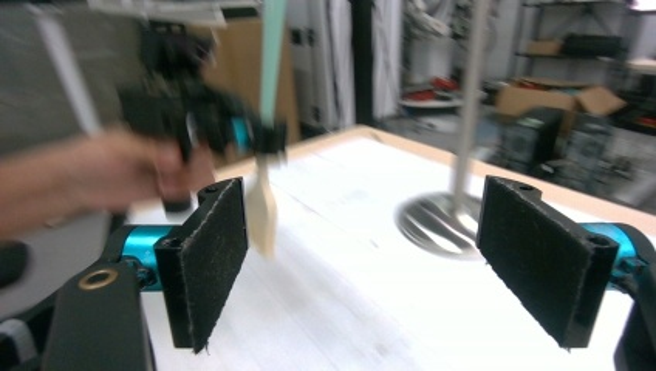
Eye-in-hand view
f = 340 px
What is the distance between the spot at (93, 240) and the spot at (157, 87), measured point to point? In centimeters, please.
174.1
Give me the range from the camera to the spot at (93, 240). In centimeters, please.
161.4
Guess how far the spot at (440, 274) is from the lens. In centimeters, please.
36.0
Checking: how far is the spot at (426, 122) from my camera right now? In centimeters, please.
295.9
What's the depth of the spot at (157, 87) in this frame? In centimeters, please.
23.9
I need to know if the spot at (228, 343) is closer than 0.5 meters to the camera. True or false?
True.
